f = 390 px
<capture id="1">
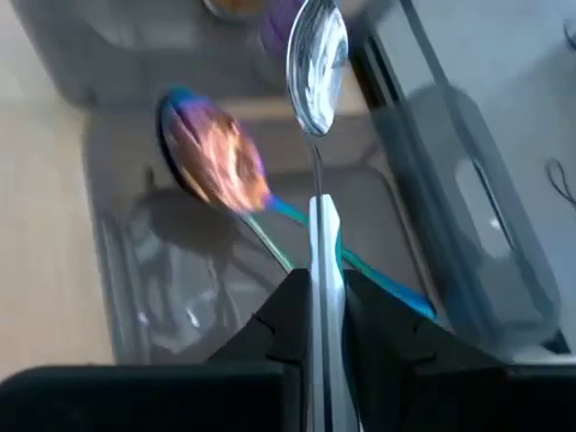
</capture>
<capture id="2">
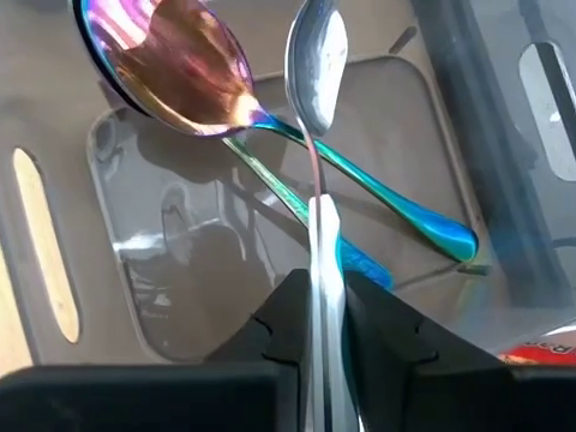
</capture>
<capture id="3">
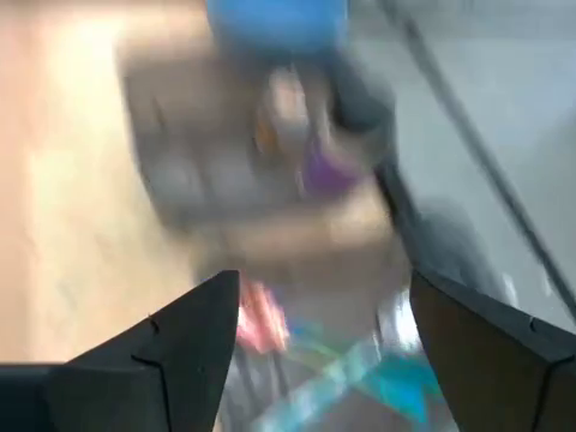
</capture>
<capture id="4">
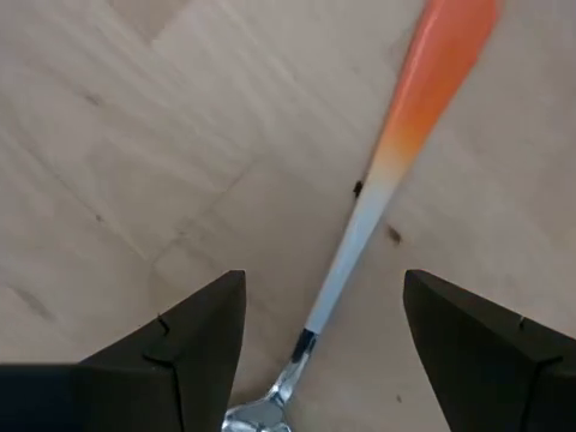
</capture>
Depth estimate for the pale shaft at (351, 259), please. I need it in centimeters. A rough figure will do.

12 centimeters

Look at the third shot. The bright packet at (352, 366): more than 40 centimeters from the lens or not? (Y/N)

N

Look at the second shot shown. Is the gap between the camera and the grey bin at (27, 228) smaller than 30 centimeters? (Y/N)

Y

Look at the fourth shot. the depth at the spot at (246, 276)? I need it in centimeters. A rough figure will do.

12 centimeters

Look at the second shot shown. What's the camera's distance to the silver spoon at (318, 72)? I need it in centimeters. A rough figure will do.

12 centimeters

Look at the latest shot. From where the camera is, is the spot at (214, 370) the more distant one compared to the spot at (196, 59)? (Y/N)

N

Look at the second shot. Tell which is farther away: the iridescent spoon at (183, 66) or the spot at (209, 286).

The spot at (209, 286)

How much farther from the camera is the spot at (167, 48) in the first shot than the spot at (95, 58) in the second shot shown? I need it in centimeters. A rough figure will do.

14 centimeters

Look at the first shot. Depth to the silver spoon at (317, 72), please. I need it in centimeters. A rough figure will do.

12 centimeters

